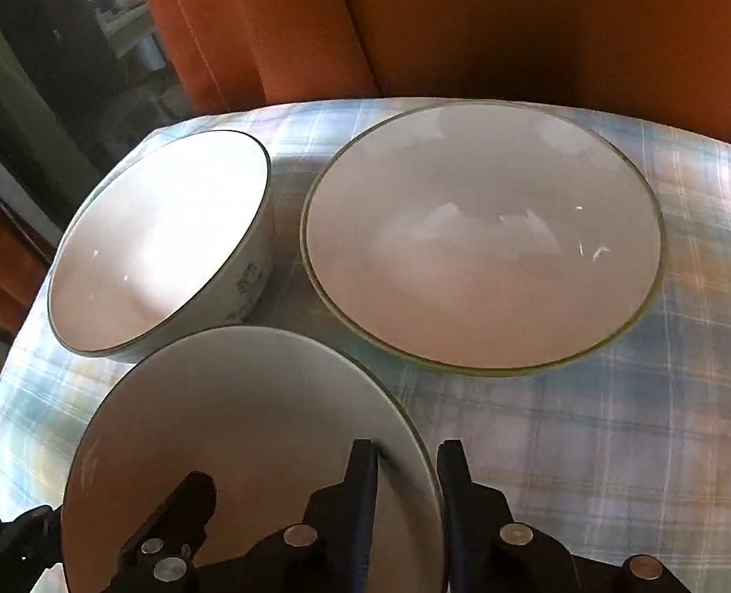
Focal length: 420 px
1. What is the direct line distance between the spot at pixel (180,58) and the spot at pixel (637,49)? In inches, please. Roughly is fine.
Estimated: 15 in.
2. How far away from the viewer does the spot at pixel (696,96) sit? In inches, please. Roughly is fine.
It's roughly 8 in from the lens.
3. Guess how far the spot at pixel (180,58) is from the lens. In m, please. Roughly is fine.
The spot at pixel (180,58) sits about 0.33 m away.
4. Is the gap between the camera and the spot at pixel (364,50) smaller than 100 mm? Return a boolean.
False
